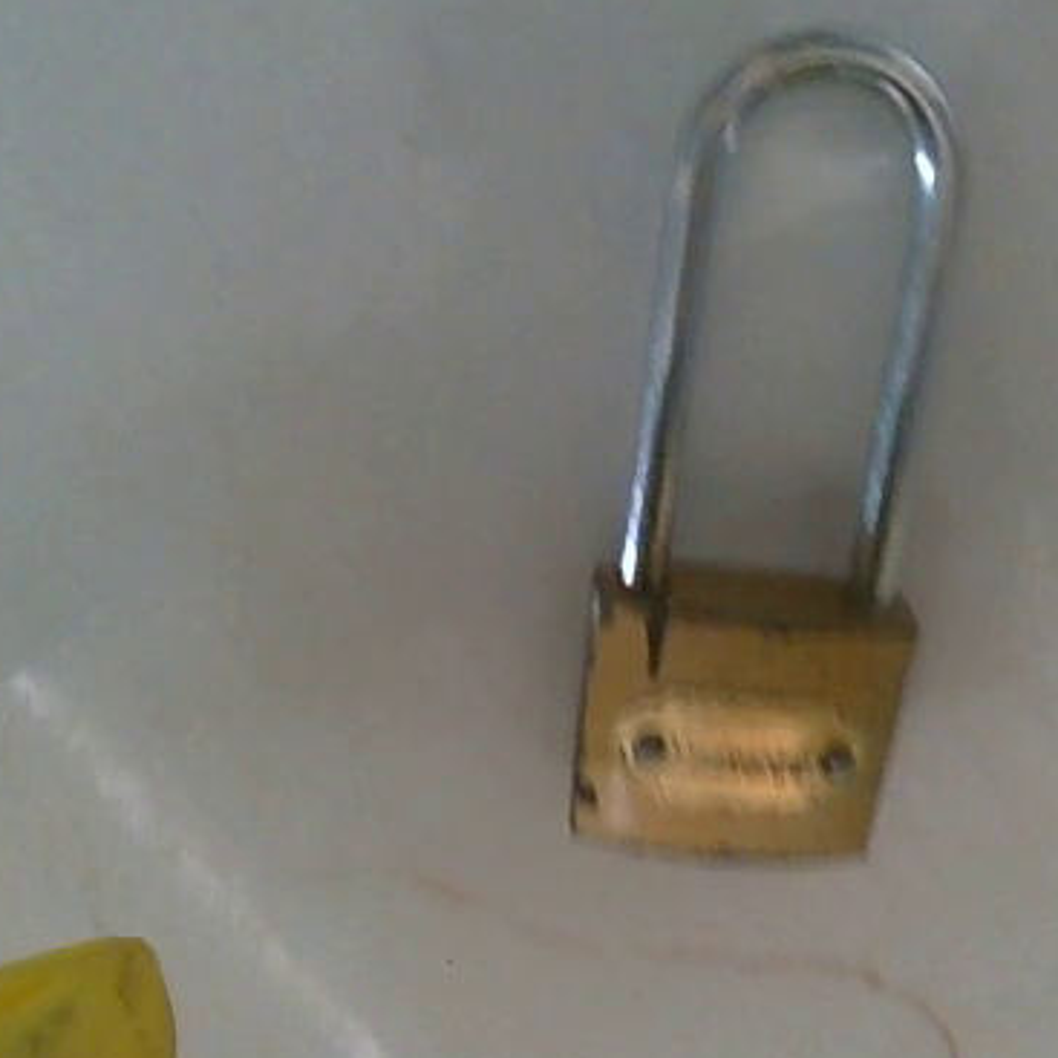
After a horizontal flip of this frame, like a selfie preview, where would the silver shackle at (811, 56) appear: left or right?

Left

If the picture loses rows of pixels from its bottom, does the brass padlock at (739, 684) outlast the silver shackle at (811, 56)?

No

